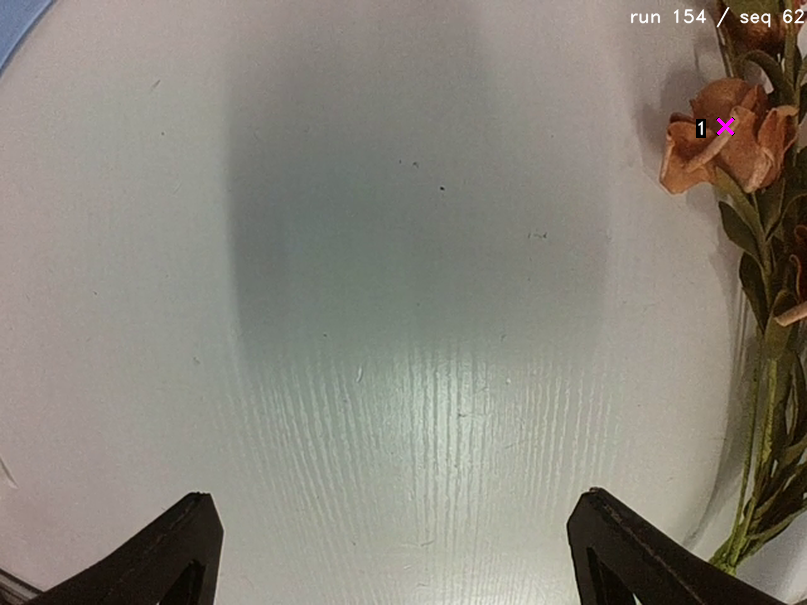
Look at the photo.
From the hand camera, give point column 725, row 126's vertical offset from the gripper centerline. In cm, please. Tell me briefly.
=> A correction of 9.2 cm up.
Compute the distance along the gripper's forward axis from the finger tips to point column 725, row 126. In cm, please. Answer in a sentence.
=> I'd say 5.1 cm.
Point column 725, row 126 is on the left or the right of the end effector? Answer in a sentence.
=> That's right.
